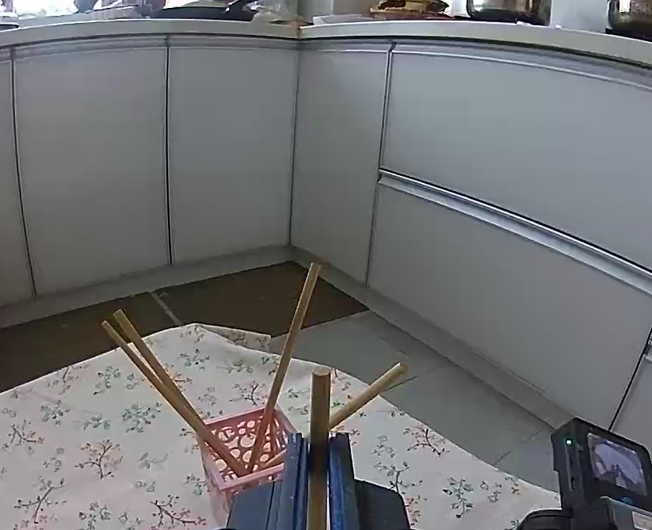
pixel (281, 272) depth value:
1546 millimetres
pixel (223, 495) ↔ pixel (126, 93) distance:
1079 millimetres
pixel (201, 526) distance from viewpoint:
375 millimetres
proximity winner pixel (223, 495) vs pixel (139, 412):
Pixel (223, 495)
depth to pixel (323, 216):
1399 millimetres
